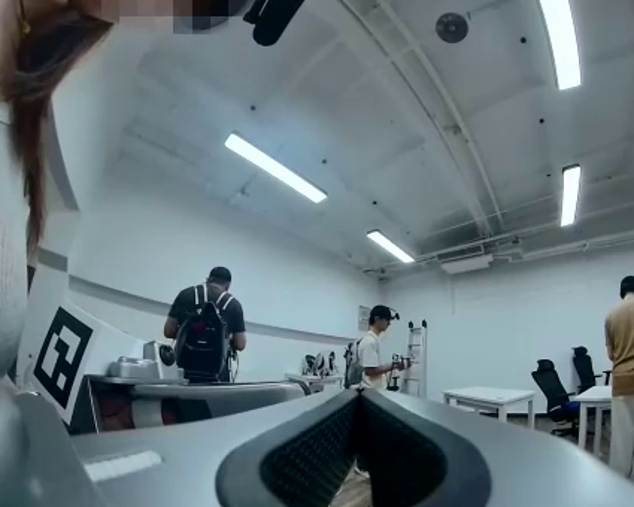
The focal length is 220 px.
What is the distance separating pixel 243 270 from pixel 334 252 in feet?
5.471

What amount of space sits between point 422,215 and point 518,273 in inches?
73.20

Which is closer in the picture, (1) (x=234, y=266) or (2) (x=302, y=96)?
(2) (x=302, y=96)

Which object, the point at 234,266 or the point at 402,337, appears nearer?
the point at 234,266

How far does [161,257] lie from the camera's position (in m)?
2.545

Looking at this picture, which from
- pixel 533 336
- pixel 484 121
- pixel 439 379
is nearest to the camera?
pixel 484 121

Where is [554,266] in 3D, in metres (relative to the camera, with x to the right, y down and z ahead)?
(3.502, 0.074, 2.230)

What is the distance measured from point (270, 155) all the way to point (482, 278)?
3.619 metres

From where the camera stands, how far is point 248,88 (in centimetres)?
187.6

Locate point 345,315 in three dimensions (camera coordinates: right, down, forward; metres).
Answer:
(0.495, 1.124, 3.972)

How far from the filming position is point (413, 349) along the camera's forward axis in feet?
11.350

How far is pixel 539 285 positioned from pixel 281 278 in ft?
13.078

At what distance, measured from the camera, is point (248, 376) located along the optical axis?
2.847 metres

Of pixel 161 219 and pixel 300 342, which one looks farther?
pixel 300 342

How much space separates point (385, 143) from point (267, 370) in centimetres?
327.9

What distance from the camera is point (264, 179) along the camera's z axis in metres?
2.849

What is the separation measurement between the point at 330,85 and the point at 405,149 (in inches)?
39.94

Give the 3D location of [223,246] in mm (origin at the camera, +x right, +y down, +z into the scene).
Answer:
(-1249, -103, 3009)

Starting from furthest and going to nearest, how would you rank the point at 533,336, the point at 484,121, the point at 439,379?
1. the point at 439,379
2. the point at 533,336
3. the point at 484,121

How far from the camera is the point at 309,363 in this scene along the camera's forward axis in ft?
10.513

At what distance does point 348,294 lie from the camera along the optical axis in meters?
4.098

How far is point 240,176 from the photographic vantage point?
2.822 metres

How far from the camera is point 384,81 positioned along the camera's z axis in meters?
1.627
